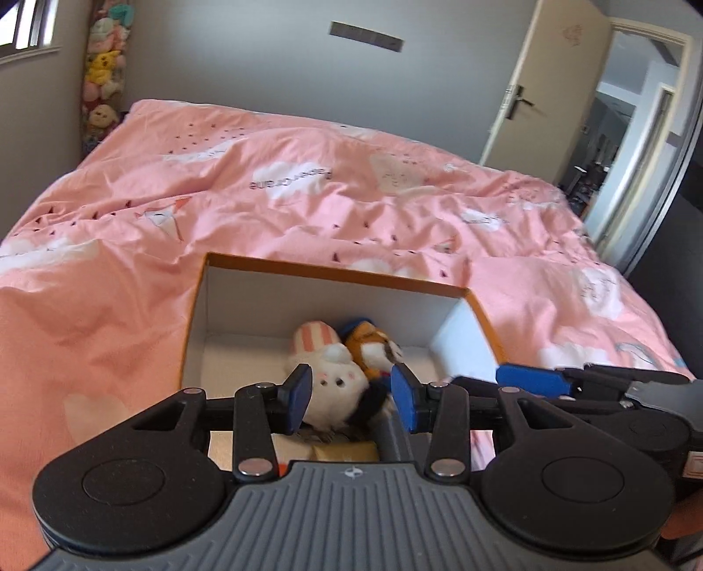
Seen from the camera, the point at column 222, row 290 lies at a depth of 0.312 m.
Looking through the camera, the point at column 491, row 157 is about 1.927 m away.
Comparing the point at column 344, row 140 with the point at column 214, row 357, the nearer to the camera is the point at column 214, row 357.
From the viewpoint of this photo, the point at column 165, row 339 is 0.293 m away.
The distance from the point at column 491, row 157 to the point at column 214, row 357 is 2.161 m.
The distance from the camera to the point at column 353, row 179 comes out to 0.702 m.
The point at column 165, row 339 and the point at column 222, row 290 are 0.080 m apart.
